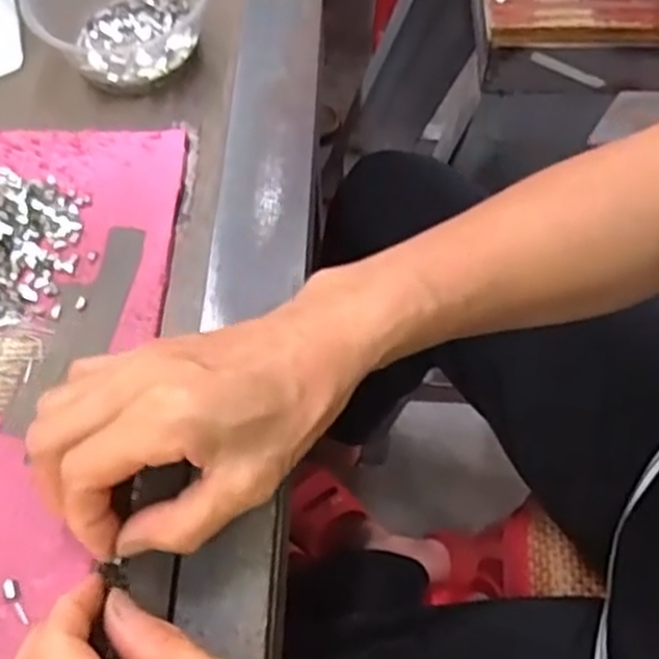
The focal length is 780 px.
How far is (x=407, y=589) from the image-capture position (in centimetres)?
82.8

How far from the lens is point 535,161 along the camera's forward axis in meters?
0.633

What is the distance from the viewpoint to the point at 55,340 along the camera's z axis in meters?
0.371

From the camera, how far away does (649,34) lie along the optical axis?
0.526 meters

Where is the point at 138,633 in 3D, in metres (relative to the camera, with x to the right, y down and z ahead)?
(-0.068, 0.108, 0.287)

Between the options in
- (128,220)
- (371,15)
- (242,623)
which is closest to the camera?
(242,623)

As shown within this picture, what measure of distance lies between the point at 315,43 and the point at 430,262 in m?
0.199

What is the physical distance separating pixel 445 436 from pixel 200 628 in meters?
0.760

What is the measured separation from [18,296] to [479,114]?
375mm

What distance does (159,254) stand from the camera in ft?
1.297

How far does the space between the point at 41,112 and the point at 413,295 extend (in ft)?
0.919

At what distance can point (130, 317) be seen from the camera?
1.244 feet

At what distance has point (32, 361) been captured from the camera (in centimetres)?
36.8

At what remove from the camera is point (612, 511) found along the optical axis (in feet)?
1.855

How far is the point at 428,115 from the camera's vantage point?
107.9cm

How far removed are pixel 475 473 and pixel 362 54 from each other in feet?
2.534

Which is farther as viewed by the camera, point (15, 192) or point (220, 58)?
point (220, 58)

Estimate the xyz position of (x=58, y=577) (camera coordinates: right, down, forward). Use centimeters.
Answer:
(-11.2, 10.1, 32.7)

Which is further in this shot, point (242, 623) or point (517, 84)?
point (517, 84)

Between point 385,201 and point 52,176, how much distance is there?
354 mm

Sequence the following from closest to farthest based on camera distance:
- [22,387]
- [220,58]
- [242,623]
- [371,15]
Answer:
[242,623], [22,387], [220,58], [371,15]

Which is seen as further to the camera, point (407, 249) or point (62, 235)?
point (62, 235)

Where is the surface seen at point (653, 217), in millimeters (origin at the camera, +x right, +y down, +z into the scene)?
(139, -49, 341)
